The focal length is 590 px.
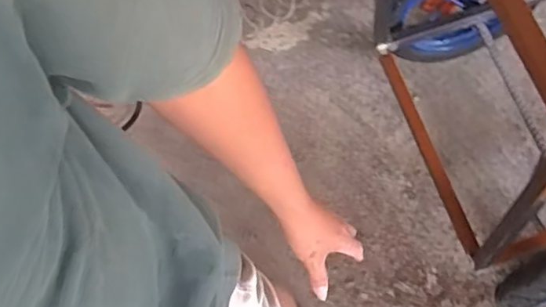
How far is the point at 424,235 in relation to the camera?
147.6cm

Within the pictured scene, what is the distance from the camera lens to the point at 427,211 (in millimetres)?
1497

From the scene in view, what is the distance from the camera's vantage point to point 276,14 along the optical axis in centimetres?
168.6

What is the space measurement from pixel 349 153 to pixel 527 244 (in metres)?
0.59

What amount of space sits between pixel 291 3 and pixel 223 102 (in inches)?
51.30

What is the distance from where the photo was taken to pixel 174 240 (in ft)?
1.49

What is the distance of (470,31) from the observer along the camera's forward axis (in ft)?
5.22

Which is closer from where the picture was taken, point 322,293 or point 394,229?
point 322,293

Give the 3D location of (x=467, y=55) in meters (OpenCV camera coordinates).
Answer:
(0.563, -0.287, 1.650)

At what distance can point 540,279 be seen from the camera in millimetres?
994

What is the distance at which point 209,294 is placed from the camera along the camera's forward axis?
17.85 inches

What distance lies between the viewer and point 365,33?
69.41 inches

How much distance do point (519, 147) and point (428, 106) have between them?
0.28 m

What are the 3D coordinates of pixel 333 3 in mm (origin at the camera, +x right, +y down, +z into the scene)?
(193, -463, 1838)

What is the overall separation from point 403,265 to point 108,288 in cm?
119.2

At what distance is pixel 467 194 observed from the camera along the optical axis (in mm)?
1548

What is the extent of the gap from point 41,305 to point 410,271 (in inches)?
48.91

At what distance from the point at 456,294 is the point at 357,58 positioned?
0.74 meters

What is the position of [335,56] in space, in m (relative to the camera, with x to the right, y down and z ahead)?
(0.188, -0.285, 1.741)
